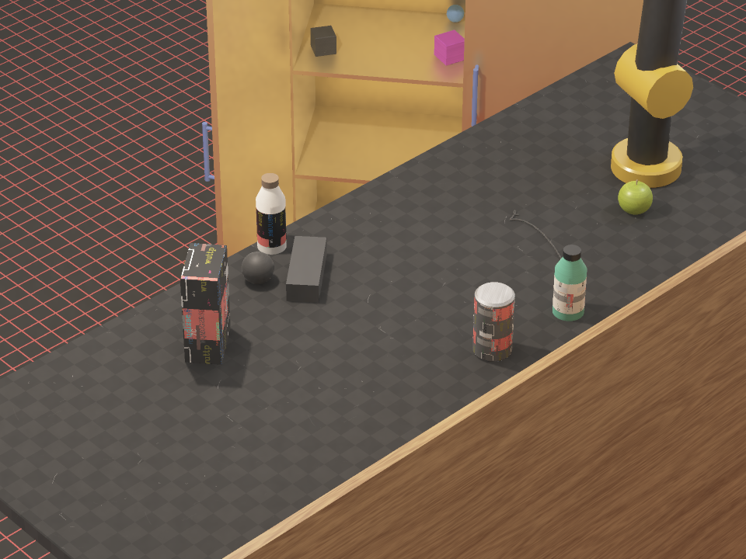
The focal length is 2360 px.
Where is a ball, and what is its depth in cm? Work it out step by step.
Pixel: (257, 268)
Edges: (257, 251), (257, 283)
Size in pixels = 283 - 251 = 32 px
Actual size ≈ 5.5 cm
Depth = focal length · actual size / size in pixels = 2360 · 5.5 / 32 = 405.6 cm
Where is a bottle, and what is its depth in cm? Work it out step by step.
Pixel: (569, 285)
Edges: (554, 281), (585, 283)
Size in pixels = √((585 - 554)² + (283 - 281)²) = 31 px
Actual size ≈ 5.3 cm
Depth = focal length · actual size / size in pixels = 2360 · 5.3 / 31 = 403.5 cm
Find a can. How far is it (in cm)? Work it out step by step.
Pixel: (493, 321)
Edges: (492, 361), (495, 282)
Size in pixels = √((495 - 492)² + (361 - 282)²) = 79 px
Actual size ≈ 13.4 cm
Depth = focal length · actual size / size in pixels = 2360 · 13.4 / 79 = 400.3 cm
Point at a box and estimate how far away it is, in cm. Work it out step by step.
Pixel: (205, 303)
Edges: (202, 244), (208, 363)
Size in pixels = √((208 - 202)² + (363 - 244)²) = 119 px
Actual size ≈ 19.8 cm
Depth = focal length · actual size / size in pixels = 2360 · 19.8 / 119 = 392.7 cm
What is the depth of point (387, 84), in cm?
552.0
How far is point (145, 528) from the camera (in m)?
3.60
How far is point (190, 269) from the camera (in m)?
3.83
